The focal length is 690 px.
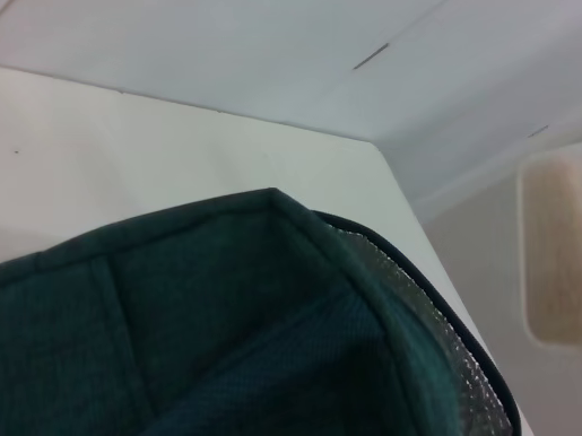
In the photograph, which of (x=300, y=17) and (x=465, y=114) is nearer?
(x=300, y=17)

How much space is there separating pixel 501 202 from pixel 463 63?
0.675 m

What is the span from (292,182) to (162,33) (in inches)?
9.84

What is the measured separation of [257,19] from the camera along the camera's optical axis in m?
0.535

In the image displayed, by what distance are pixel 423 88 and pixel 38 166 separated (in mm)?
515

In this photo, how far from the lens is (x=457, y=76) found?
83.4 cm

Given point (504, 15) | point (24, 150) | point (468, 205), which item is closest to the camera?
point (24, 150)

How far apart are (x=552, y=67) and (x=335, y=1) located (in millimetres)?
496

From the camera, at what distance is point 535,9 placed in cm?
74.2

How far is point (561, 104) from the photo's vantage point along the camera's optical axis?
1123 mm

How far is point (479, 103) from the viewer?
963 millimetres

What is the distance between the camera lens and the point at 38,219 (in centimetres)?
41.9

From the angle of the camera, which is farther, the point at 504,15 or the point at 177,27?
the point at 504,15

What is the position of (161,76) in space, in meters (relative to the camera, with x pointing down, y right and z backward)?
(-0.115, -0.105, -0.554)

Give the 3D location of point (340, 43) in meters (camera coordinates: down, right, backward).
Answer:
(-0.160, 0.045, -0.632)

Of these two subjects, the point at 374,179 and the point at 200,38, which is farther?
the point at 374,179

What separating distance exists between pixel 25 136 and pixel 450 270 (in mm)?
1166

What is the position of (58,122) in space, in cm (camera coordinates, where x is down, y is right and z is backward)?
(-6.7, -16.2, -47.5)

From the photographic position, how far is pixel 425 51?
2.387ft

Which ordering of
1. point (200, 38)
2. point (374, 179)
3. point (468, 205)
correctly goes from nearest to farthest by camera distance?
point (200, 38) < point (374, 179) < point (468, 205)

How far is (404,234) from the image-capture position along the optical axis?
88.1cm

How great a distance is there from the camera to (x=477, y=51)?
785 millimetres

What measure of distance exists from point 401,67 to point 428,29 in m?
0.066
